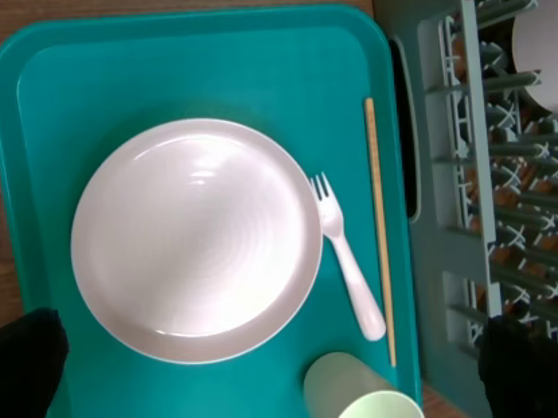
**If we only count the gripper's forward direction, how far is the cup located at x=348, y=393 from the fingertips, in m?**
Approximately 0.14 metres

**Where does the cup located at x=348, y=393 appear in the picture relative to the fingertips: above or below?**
Below

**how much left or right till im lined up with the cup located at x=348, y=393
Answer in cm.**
Right by 5 centimetres

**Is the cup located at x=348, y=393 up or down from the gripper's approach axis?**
Down

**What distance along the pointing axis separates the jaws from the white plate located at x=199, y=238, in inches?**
Approximately 9 inches

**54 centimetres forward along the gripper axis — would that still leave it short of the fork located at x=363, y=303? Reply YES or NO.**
NO

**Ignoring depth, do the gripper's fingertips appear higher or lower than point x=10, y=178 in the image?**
Lower

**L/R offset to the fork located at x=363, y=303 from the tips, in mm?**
Right by 77 millimetres

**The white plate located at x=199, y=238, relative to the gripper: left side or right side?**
Left

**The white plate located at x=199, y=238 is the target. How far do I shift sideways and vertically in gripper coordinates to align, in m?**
Left by 0.06 metres / down by 0.12 metres

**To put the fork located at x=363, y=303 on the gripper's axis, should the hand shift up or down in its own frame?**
Down

